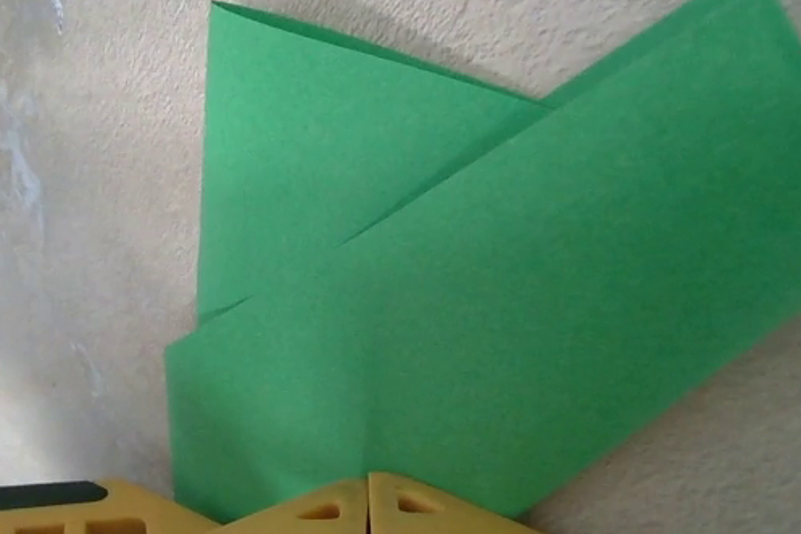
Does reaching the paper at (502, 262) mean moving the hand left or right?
Right.
